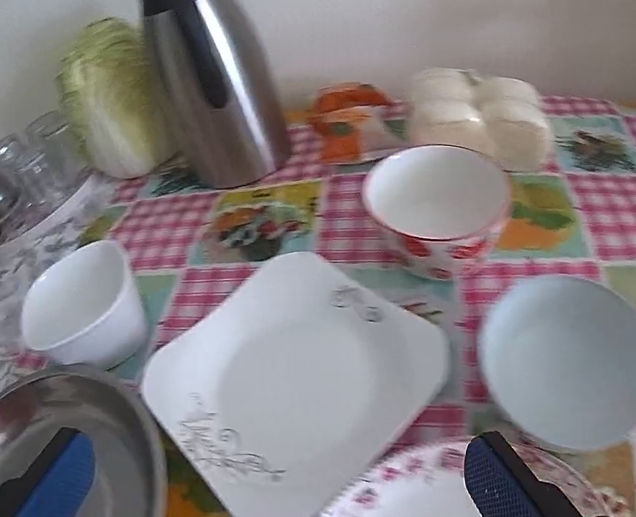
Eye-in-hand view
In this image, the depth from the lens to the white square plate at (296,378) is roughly 29.8 centimeters.
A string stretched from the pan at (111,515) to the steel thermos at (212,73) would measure 36.3 centimeters.
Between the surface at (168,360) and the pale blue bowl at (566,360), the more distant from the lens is the surface at (168,360).
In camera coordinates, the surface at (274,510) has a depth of 21.5 centimeters.
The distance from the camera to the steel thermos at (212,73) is 36.1 centimeters.
